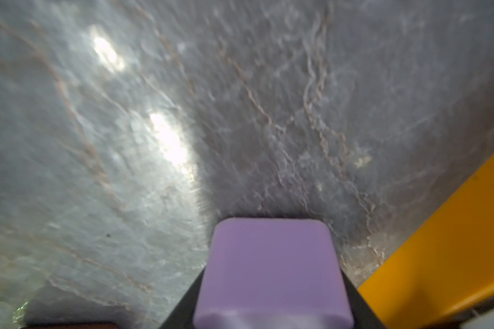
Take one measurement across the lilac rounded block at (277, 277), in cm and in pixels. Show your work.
Actual span ≈ 4.9 cm
Opposite edges: (203, 277), (341, 277)
Span in pixels = 341 − 203 = 138 px
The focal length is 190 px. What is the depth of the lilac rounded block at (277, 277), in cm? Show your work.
Depth = focal length × actual span / span in pixels = 190 × 4.9 / 138 = 6.7 cm
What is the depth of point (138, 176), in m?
0.07
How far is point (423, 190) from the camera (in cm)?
8.3
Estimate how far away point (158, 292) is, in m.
0.11
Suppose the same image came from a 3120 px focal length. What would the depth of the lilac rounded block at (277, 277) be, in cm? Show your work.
Depth = focal length × actual span / span in pixels = 3120 × 4.9 / 138 = 110.8 cm
